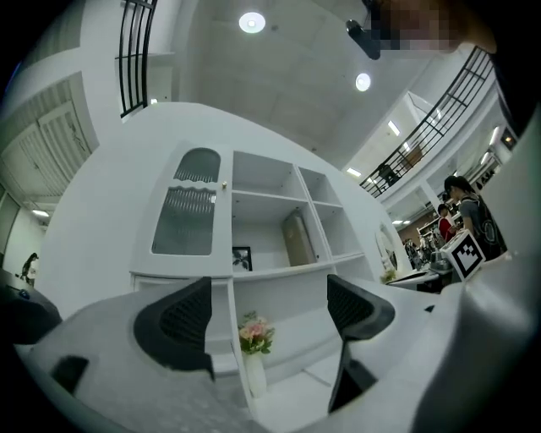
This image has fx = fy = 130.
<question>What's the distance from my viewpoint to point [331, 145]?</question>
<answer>~505.5 cm</answer>
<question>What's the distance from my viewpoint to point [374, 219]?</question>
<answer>~144.3 cm</answer>
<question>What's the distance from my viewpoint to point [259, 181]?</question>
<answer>~89.2 cm</answer>
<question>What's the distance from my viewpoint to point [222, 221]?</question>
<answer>~41.0 cm</answer>
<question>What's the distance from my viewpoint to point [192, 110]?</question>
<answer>~130.1 cm</answer>
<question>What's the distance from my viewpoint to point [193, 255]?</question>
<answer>~32.3 cm</answer>
